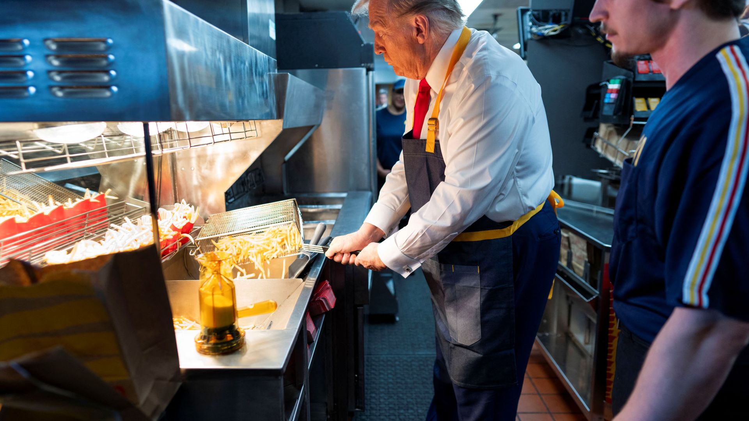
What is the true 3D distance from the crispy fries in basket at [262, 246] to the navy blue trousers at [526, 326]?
Looks like 32.4in.
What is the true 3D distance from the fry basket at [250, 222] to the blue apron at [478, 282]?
Looks like 30.8in.
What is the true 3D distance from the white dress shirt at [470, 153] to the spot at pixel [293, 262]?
Looks like 24.9in.
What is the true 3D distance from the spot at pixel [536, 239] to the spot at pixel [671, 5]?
Looks like 31.9in.
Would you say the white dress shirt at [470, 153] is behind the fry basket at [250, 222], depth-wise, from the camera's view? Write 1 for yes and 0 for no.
0
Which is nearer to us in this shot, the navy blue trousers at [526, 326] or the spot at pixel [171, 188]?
The navy blue trousers at [526, 326].
